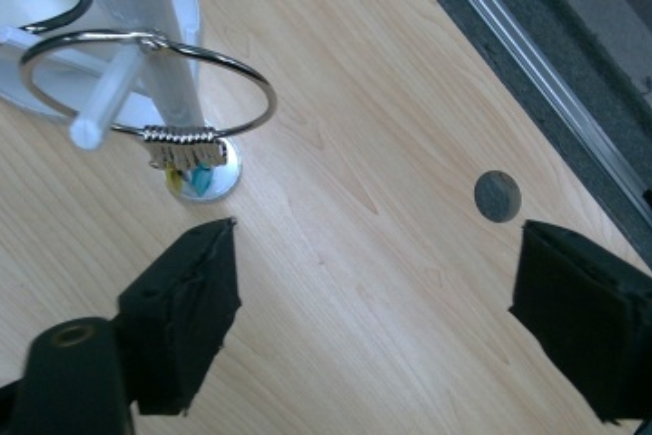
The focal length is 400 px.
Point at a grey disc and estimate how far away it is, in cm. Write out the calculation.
Position in the image: (497, 196)
Edge pixels: (497, 171), (497, 222)
Size in the image = 222 - 171 = 51 px
Physical size: about 4.9 cm
Depth = focal length * physical size / size in the image = 400 * 4.9 / 51 = 38.4 cm
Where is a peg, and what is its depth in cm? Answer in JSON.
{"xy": [107, 100], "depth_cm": 9.7}
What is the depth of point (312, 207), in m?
0.322
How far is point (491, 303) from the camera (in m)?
0.349
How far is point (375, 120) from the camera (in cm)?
34.6
